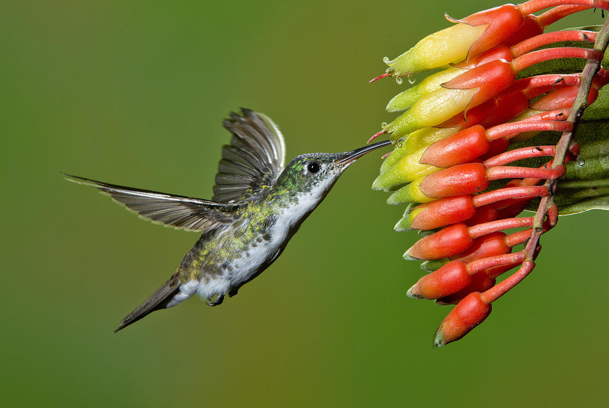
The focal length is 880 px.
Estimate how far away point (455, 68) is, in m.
0.175
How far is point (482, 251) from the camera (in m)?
0.175
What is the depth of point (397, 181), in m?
0.180
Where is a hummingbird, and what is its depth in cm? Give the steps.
Position in the image: (236, 212)
Edge pixels: (114, 331), (388, 141)
Apparent size = sqrt((388 - 114)^2 + (331 - 141)^2) = 333 px
Actual size ≈ 9.5 cm
Distance = focal length * actual size / apparent size = 880 * 9.5 / 333 = 25.1 cm
